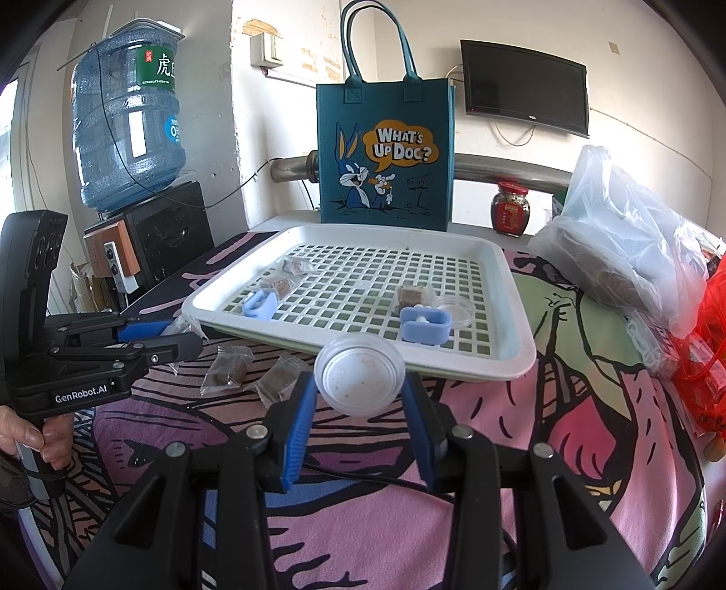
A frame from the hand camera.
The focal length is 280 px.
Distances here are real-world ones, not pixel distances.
> what is distance between the spot at pixel [206, 442] and the spot at pixel [369, 72]
approx. 165.7 cm
> Depth to the spot at pixel [555, 459], please.
approx. 5.7 cm
> For this image, is the spot at pixel [369, 72] less than 70 cm away from the camera?
no
> distance from camera to the spot at pixel [551, 330]?
approx. 23.3 cm
> How far apart are the spot at pixel [551, 330] and the spot at pixel [555, 459] in real space, point to point?
approx. 22.5 cm
> How much is the distance from the spot at pixel [248, 220] to the spot at pixel [161, 381]?
approx. 46.5 cm
